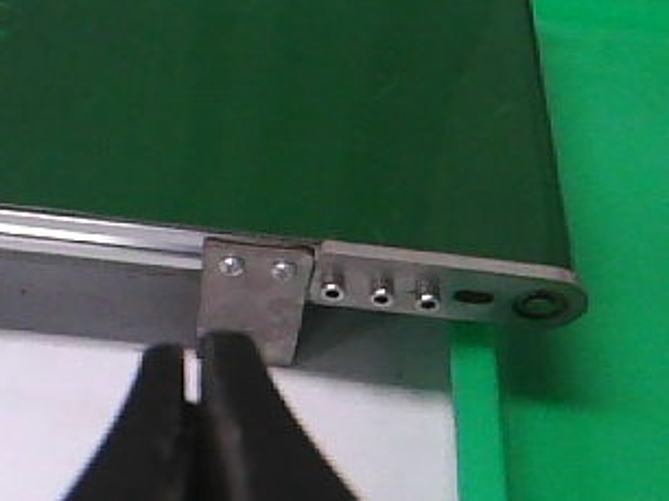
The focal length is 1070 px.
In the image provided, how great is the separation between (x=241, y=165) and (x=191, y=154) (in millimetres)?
16

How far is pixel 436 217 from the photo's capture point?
32.9 cm

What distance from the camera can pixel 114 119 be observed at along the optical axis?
1.091 feet

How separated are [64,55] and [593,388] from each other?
0.21 meters

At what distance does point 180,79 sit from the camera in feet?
1.14

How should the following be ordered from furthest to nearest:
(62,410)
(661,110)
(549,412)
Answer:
(661,110) → (549,412) → (62,410)

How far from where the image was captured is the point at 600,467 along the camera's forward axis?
36.7 cm

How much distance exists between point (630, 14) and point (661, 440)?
207 mm

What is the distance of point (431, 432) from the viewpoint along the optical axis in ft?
1.20

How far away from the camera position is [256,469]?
87 mm

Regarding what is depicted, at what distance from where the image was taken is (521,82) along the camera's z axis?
0.37m

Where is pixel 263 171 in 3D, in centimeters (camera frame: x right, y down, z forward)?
(-2.2, -2.4, 33.0)

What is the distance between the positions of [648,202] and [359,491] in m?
0.17

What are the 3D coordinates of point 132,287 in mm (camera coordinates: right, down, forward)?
(-64, 12, 340)

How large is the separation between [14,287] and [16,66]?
0.238 ft

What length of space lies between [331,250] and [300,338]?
0.07 m

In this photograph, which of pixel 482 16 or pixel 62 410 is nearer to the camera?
pixel 62 410

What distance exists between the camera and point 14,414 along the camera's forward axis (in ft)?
1.14

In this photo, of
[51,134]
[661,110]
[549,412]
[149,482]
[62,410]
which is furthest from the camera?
[661,110]

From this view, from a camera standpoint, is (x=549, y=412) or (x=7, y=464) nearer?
(x=7, y=464)

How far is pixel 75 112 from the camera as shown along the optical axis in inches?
13.03

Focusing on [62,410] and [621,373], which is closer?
[62,410]

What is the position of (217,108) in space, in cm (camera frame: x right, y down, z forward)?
(-3.7, -4.5, 34.2)
